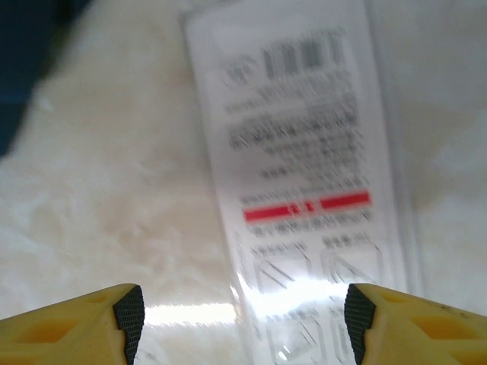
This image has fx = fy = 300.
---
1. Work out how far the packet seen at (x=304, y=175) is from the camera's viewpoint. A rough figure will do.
approximately 139 millimeters
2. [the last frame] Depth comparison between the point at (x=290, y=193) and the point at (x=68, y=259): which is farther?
the point at (x=68, y=259)
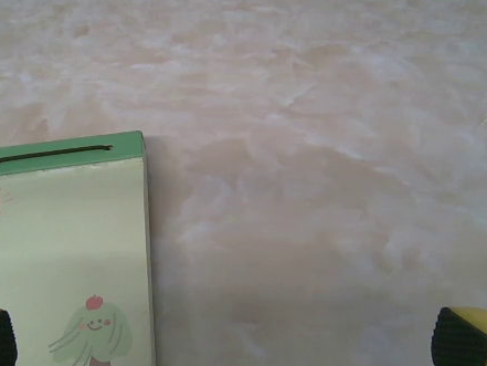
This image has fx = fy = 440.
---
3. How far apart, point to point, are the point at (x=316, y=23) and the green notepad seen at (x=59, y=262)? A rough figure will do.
approximately 260 millimeters
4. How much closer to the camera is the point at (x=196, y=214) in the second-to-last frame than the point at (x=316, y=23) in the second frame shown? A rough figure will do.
188 millimeters
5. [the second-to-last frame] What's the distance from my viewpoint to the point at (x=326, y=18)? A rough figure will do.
approximately 128 millimeters
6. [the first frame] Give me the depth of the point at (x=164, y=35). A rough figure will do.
approximately 141 millimeters
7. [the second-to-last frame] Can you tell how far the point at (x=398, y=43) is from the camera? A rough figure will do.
approximately 125 millimeters
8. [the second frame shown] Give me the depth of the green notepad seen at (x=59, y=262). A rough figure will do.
approximately 181 millimeters
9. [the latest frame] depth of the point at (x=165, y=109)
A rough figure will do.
approximately 269 millimeters
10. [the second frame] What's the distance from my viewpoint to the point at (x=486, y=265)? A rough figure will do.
approximately 202 millimeters
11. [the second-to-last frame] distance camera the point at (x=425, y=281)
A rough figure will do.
approximately 135 millimeters
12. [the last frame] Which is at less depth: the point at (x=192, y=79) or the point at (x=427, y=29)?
the point at (x=192, y=79)
